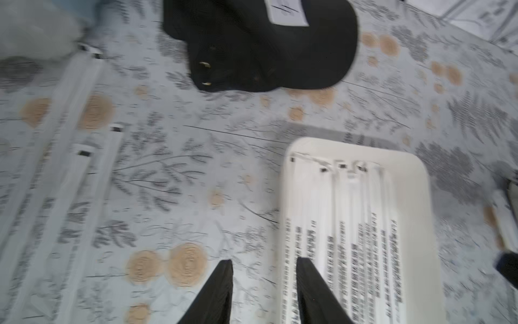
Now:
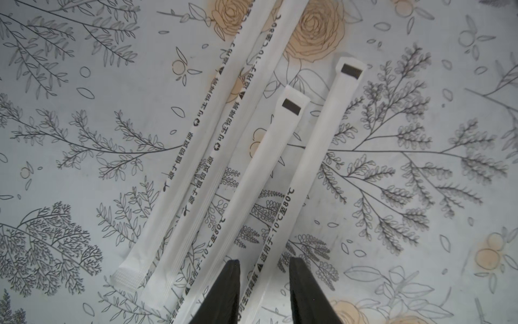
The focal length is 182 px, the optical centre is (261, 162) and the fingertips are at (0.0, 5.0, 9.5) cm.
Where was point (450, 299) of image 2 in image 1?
[202, 226]
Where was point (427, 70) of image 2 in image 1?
[162, 121]
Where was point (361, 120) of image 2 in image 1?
[131, 150]
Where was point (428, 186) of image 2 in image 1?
[176, 173]
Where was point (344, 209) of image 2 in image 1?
[131, 198]
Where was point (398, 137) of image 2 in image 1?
[154, 154]
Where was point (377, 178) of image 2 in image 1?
[148, 177]
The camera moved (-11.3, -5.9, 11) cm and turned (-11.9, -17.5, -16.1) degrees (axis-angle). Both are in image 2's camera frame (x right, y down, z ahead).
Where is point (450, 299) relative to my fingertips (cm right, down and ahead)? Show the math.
Match in image 1: (202, 226)
Lens distortion: small
Corrected for the turn = (202, 226) rotated by (11.9, 17.5, 16.1) degrees = (251, 174)
Disparity in x = 251 - 450 = -199 px
Pixels from centre = 251 - 261 = -10 px
Depth = (focal length * move right - pixels from centre * move ahead) / disparity = (182 * (-11.3) - (-10) * 11) / (-199) = (-2056.6 - (-110)) / (-199) = -1946.6 / (-199) = 9.8 cm
Right of the camera: about 10.2 cm
Down from the camera: about 6.9 cm
Offset = (right, down, depth) - fingertips = (10.2, 6.9, 9.8) - (0.0, 5.0, 9.5) = (10.2, 1.9, 0.3) cm
Between the fingers? no
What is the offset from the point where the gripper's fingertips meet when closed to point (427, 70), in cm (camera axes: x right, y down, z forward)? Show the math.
Match in image 1: (162, 121)
Lens distortion: small
Corrected for the turn = (162, 121) rotated by (11.9, 17.5, 16.1) degrees = (240, 67)
Disparity in x = 240 - 427 = -187 px
Pixels from centre = 240 - 261 = -21 px
Depth = (focal length * move right - pixels from centre * move ahead) / disparity = (182 * (-11.3) - (-21) * 11) / (-187) = (-2056.6 - (-231)) / (-187) = -1825.6 / (-187) = 9.8 cm
Right of the camera: about 8.9 cm
Down from the camera: about -4.6 cm
Offset = (right, down, depth) - fingertips = (8.9, -4.6, 9.8) - (0.0, 5.0, 9.5) = (8.9, -9.6, 0.3) cm
Between the fingers? no
